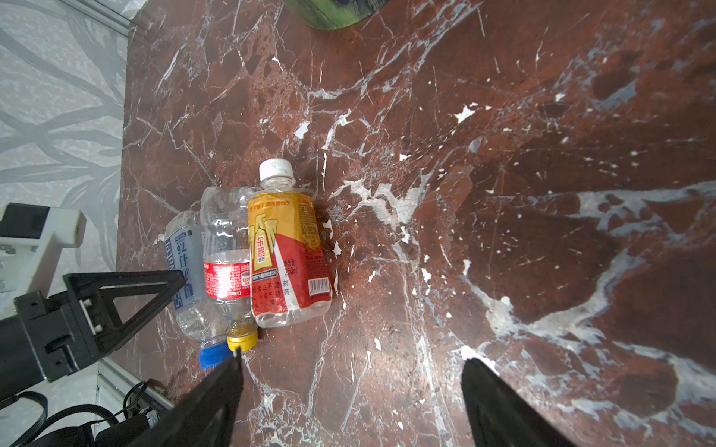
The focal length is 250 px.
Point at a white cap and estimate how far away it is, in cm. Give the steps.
Location: (277, 166)
Endpoints: (259, 170), (291, 167)
Size in the image = √((291 - 259)² + (170 - 167)²) = 32 px
True size ≈ 2.9 cm
Depth = focal length · true size / size in the image = 250 · 2.9 / 32 = 22.7 cm
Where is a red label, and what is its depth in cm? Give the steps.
Location: (227, 278)
Endpoints: (227, 264), (227, 299)
Size in the image = 299 - 264 = 35 px
True size ≈ 3.2 cm
Depth = focal length · true size / size in the image = 250 · 3.2 / 35 = 22.9 cm
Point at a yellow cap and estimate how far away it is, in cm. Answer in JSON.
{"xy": [244, 342], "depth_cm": 26.2}
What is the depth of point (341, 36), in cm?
24.2
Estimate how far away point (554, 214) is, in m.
0.15
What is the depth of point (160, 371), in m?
0.41
